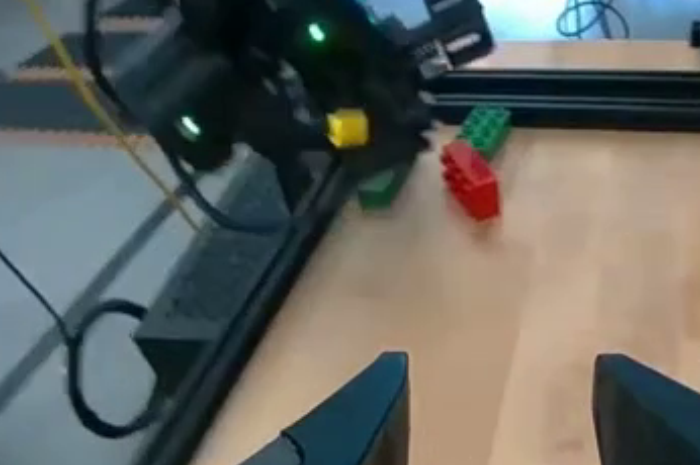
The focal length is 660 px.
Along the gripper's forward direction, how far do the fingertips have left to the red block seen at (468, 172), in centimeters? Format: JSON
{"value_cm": 37.9}

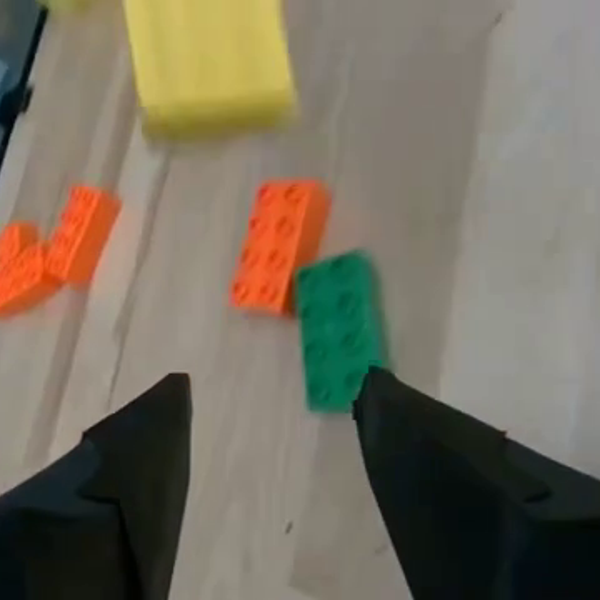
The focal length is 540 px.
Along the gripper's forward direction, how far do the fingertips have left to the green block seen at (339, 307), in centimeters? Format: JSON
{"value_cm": 11.2}

